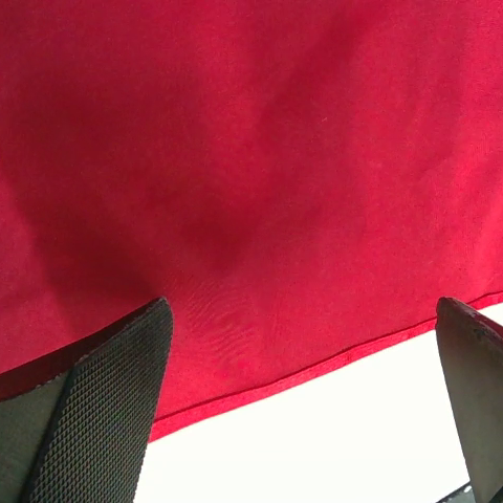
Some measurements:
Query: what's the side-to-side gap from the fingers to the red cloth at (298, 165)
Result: Roughly 2 mm to the left for the red cloth.
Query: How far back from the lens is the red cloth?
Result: 160 mm or so.
